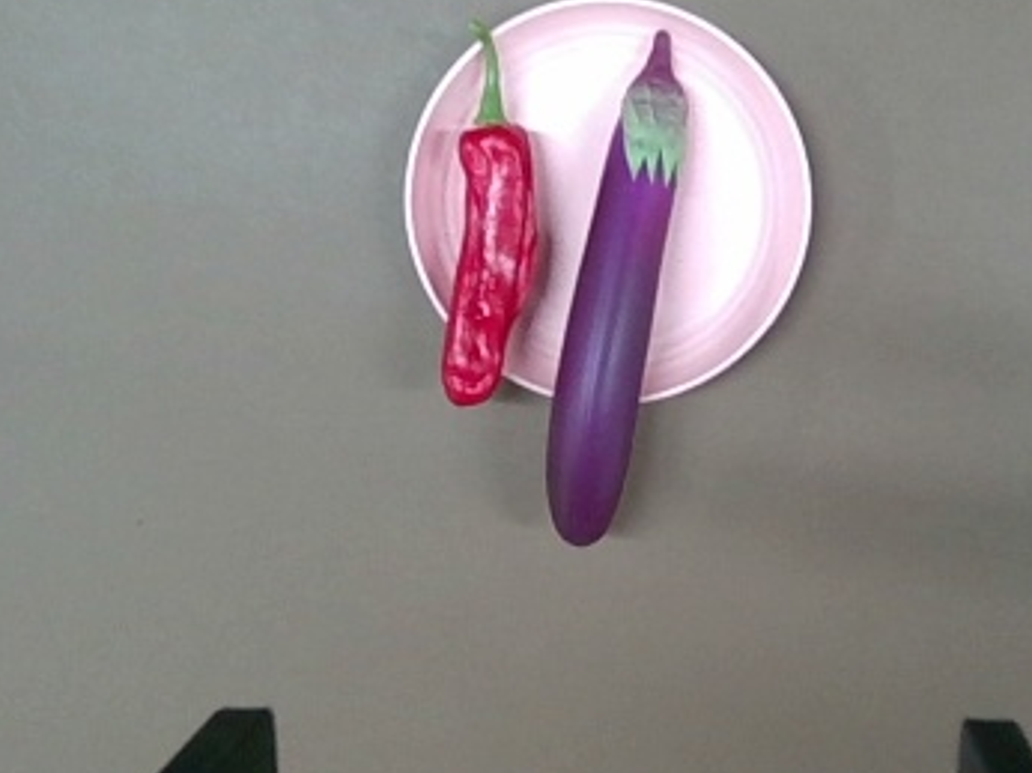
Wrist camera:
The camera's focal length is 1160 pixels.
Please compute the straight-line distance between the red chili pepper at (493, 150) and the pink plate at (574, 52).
2.8 in

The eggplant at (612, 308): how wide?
1.4 in

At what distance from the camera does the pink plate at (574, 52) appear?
22.5 in

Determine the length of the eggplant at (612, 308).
9.8 in

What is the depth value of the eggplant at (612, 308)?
21.3 in

